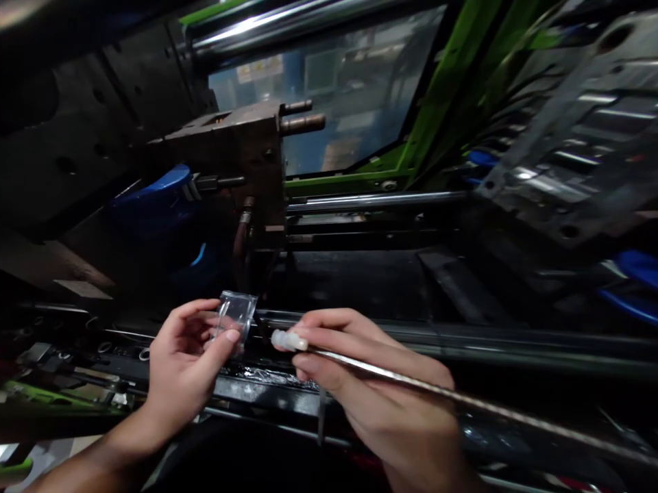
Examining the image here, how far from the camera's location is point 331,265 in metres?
1.138

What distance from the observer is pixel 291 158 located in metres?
2.271

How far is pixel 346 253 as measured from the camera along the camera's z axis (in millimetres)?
1139

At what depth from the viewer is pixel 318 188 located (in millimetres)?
1226

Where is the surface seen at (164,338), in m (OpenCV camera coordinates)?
(-0.141, 0.118, 0.162)

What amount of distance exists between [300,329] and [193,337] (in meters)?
0.134

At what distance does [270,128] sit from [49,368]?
2.850 ft

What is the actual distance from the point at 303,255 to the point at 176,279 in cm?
78.2

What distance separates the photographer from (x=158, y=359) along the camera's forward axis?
15.6 centimetres

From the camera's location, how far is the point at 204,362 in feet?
0.555

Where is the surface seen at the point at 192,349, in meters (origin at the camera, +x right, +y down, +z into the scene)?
(-0.132, 0.149, 0.198)

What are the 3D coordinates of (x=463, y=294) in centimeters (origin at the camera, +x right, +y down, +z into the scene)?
(38.6, 20.6, 99.7)

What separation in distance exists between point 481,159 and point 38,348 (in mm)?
1324

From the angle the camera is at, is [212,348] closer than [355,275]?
Yes

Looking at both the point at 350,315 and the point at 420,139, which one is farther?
the point at 420,139

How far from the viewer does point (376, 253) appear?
1.151 metres

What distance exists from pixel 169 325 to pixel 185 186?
0.238 m

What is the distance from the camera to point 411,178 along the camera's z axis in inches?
47.80

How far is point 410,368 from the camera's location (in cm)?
17.6

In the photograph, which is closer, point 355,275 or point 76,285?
point 76,285

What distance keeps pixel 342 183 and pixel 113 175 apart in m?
1.123
